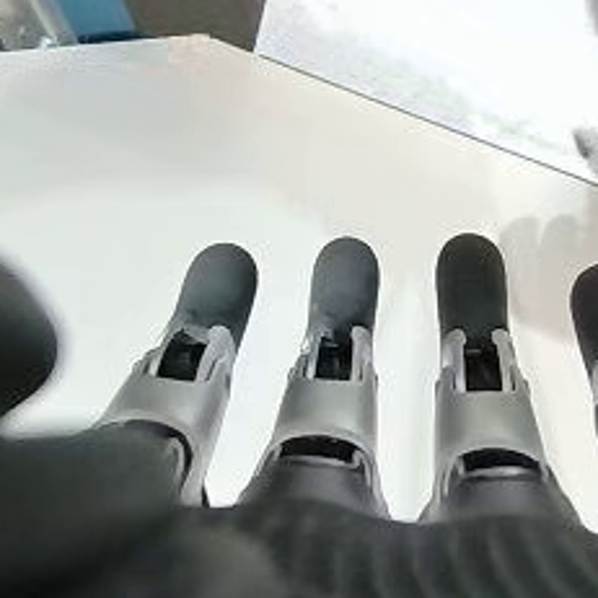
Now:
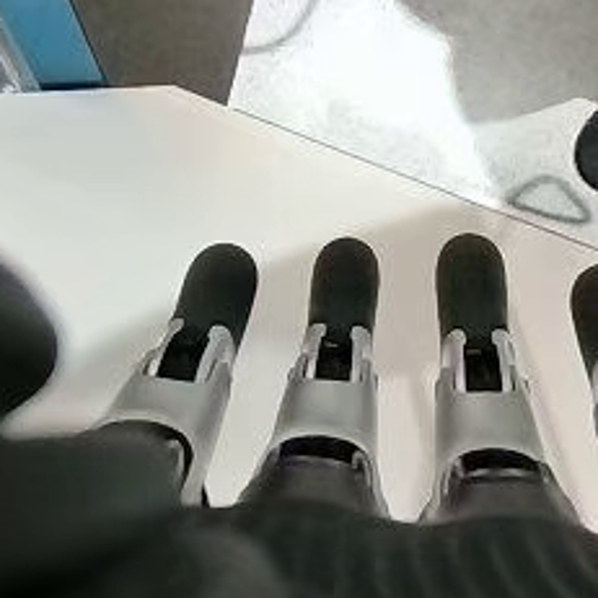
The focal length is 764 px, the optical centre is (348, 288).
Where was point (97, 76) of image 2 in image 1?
[128, 25]
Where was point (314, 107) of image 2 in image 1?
[341, 52]
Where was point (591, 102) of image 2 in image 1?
out of view
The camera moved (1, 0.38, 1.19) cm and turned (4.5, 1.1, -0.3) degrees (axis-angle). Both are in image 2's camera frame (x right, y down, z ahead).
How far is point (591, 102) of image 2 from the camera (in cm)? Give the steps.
Same point in image 1: out of view, so can't triangulate
Depth ≈ 52.1 cm
